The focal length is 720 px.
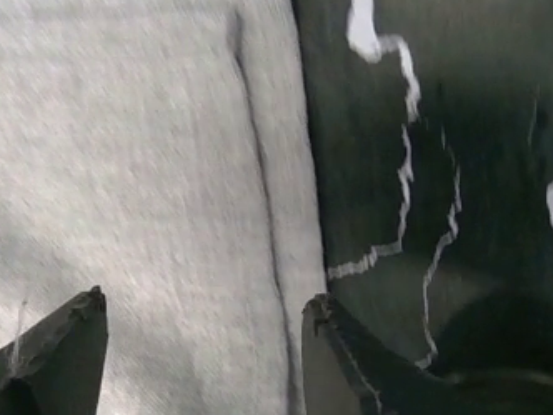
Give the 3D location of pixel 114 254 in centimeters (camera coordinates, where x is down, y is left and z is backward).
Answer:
(1.4, 4.9, -21.6)

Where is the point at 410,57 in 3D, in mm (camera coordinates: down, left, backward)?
(-34, -30, -167)

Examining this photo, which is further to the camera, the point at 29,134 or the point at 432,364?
the point at 29,134

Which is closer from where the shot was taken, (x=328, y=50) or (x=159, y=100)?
(x=328, y=50)

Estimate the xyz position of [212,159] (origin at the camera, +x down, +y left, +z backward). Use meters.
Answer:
(-0.013, 0.018, -0.195)

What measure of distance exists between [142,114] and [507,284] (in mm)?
105

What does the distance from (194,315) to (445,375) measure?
7.3 centimetres

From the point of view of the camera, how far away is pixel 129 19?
19.1 cm

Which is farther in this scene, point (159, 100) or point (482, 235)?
point (159, 100)

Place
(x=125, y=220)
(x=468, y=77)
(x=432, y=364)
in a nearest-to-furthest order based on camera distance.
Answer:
(x=468, y=77) < (x=432, y=364) < (x=125, y=220)

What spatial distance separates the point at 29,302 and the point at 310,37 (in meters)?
0.131

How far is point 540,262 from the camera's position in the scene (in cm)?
17.1

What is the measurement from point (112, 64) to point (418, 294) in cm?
10.2

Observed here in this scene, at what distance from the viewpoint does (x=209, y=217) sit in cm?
20.1

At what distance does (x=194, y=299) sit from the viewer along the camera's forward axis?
0.692 feet

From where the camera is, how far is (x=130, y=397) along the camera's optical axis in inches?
9.14

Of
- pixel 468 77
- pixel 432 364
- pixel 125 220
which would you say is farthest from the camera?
pixel 125 220

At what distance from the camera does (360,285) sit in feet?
0.625

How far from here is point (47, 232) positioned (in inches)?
8.80

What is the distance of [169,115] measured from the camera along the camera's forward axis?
0.641 feet

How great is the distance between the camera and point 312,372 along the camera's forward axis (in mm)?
125

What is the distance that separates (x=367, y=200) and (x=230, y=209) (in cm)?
3.8
